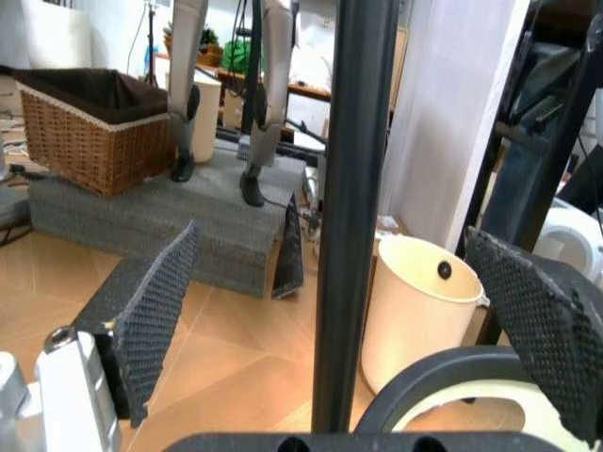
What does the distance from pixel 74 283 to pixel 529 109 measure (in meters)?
1.233

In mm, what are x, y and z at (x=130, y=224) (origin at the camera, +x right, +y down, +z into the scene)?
(-509, -3, 909)

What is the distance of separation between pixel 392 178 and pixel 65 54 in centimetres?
244.8

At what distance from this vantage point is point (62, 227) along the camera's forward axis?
3.067 feet

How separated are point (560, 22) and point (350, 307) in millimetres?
848

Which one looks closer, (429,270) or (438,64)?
(429,270)

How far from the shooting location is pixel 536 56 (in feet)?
2.743

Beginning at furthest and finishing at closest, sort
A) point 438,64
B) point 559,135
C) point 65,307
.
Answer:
point 438,64 → point 65,307 → point 559,135

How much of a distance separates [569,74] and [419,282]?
0.514 meters

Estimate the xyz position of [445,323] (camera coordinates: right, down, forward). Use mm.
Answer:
(282, 141, 586)

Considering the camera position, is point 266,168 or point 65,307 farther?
point 266,168

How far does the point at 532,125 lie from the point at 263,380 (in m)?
0.740

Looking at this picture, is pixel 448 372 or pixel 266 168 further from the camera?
pixel 266 168

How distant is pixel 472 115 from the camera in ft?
2.306

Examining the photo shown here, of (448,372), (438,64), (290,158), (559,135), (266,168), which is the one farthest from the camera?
(290,158)

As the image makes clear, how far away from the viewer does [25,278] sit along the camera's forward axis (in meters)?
0.784

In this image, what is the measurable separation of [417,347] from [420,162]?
480mm

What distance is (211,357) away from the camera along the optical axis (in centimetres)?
70.1

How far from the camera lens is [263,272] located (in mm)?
886

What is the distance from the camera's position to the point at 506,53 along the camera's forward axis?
24.77 inches

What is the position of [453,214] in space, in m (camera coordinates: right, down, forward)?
(0.374, -0.022, 0.737)

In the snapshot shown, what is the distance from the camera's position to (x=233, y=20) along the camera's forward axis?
2.369 m

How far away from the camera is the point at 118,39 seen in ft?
8.148
